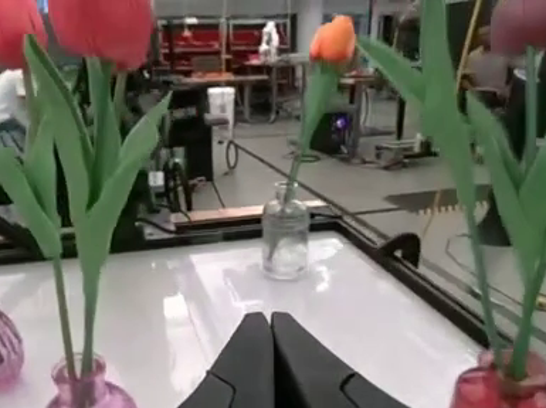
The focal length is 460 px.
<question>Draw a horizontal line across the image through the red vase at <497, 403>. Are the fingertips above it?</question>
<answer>Yes</answer>
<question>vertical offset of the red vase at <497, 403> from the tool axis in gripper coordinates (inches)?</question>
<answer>Down 4.3 inches</answer>
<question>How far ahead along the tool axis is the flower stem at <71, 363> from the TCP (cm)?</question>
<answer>13.1 centimeters</answer>
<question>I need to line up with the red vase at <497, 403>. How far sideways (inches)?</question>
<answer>Right 5.5 inches</answer>
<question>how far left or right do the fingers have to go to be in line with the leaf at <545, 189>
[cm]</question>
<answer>Right 15.4 centimeters</answer>
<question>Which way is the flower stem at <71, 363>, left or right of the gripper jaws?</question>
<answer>Left</answer>
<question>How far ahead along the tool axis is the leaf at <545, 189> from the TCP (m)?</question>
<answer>0.135 meters</answer>
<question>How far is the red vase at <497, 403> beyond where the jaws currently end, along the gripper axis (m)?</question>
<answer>0.111 meters</answer>
